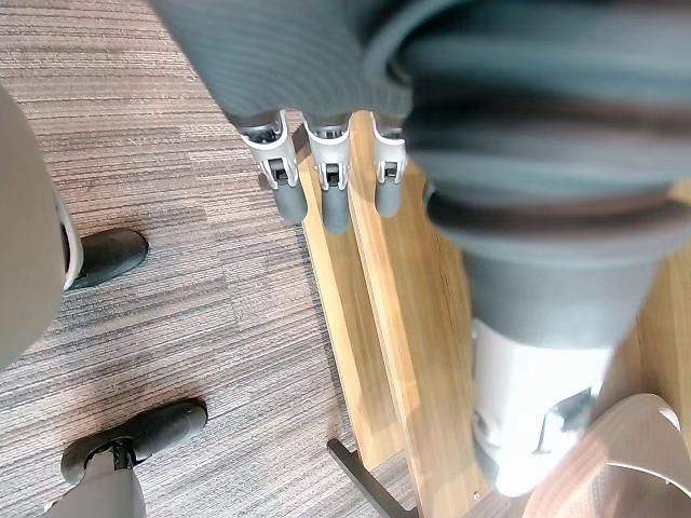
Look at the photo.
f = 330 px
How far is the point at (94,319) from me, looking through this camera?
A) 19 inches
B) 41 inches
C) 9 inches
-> A) 19 inches
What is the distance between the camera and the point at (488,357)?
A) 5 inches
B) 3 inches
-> B) 3 inches
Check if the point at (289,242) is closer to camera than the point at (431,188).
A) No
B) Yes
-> A) No
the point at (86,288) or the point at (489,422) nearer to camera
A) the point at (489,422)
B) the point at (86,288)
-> A) the point at (489,422)
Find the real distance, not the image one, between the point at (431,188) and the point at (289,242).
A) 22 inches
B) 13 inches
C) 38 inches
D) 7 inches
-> A) 22 inches
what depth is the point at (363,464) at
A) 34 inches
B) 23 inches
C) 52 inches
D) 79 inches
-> B) 23 inches
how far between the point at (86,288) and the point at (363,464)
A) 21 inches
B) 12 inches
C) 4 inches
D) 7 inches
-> A) 21 inches
